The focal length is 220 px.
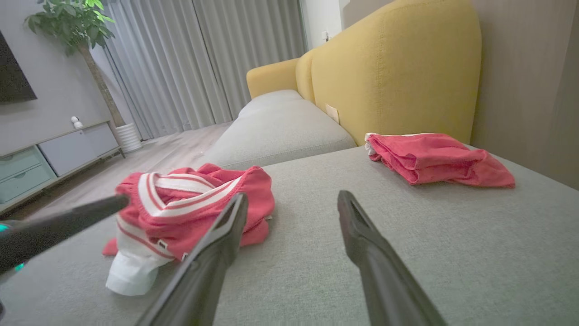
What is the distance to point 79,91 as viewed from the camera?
276.7cm

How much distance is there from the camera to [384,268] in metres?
0.069

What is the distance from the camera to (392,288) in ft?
0.209

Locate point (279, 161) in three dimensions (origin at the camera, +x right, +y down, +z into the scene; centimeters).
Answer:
(-3.4, -6.4, 72.4)

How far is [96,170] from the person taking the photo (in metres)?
2.627

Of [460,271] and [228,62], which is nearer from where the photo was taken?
[460,271]

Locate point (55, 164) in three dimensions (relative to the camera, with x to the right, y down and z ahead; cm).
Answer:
(-214.3, -15.6, 194.5)

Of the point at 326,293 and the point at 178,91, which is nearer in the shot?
the point at 326,293

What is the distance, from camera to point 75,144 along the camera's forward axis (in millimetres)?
2186

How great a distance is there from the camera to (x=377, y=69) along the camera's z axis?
57.8 centimetres

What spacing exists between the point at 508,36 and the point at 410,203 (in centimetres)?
55.1

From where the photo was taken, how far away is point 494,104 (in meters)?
0.570

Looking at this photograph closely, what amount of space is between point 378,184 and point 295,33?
12.514 feet

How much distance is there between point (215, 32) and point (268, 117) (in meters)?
3.091

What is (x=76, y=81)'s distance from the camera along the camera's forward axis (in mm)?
2748

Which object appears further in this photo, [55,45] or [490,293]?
[55,45]

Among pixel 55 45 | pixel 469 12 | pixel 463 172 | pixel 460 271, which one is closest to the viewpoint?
pixel 460 271

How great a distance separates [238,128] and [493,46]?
92.3 centimetres

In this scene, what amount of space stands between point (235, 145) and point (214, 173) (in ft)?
1.698

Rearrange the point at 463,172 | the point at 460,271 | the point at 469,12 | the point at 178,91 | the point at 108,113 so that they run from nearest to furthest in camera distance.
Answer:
1. the point at 460,271
2. the point at 463,172
3. the point at 469,12
4. the point at 108,113
5. the point at 178,91

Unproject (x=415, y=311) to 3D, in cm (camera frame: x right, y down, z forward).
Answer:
(3.3, 3.4, 5.6)

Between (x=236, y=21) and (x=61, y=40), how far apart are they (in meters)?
2.243
